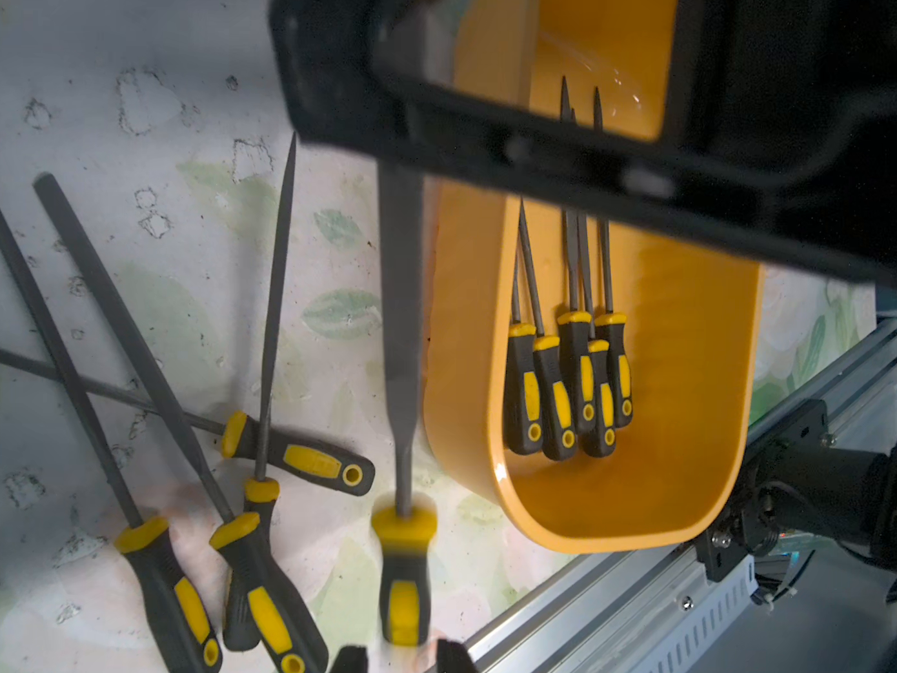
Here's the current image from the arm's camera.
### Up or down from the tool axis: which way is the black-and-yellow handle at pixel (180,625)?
Down.

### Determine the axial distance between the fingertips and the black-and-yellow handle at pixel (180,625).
3.5 cm.

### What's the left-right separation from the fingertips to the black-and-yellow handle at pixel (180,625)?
Left: 7.5 cm.

